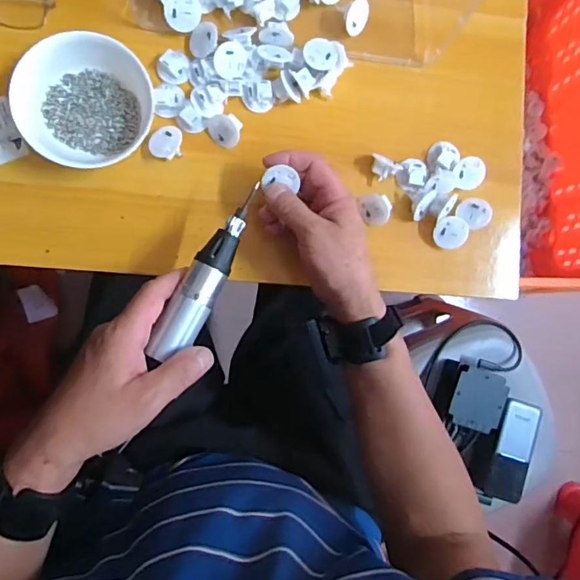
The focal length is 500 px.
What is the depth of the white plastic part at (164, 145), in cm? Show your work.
Edges: (147, 143), (182, 143)
True size ≈ 3.2 cm
Apparent size = 182 − 147 = 35 px
Distance from the camera = focal length × true size / apparent size = 500 × 3.2 / 35 = 45.7 cm
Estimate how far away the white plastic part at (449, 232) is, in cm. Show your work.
Edges: (432, 233), (469, 233)
True size ≈ 3.6 cm
Apparent size = 469 − 432 = 37 px
Distance from the camera = focal length × true size / apparent size = 500 × 3.6 / 37 = 48.6 cm
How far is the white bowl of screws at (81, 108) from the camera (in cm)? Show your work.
Edges: (7, 99), (153, 99)
True size ≈ 12.9 cm
Apparent size = 153 − 7 = 146 px
Distance from the camera = focal length × true size / apparent size = 500 × 12.9 / 146 = 44.2 cm
